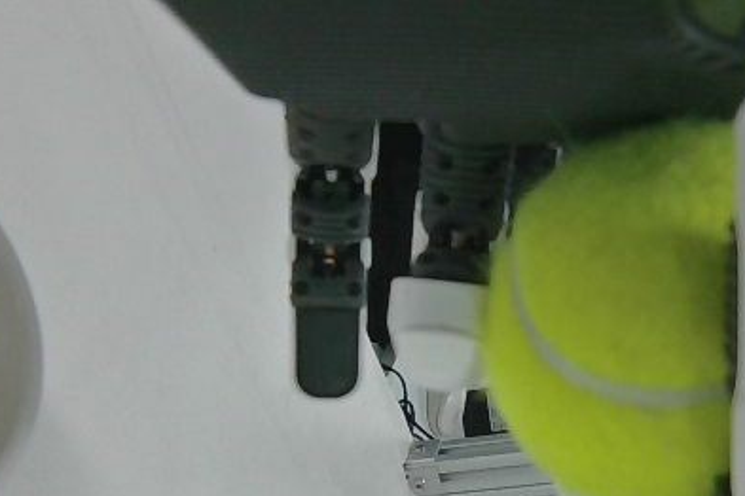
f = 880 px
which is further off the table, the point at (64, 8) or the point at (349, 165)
point at (349, 165)

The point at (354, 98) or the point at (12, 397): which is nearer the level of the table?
point at (12, 397)

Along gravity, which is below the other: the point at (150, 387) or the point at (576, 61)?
point at (150, 387)

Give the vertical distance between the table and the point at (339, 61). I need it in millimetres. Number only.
223

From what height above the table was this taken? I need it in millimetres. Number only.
259

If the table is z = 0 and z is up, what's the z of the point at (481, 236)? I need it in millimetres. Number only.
221

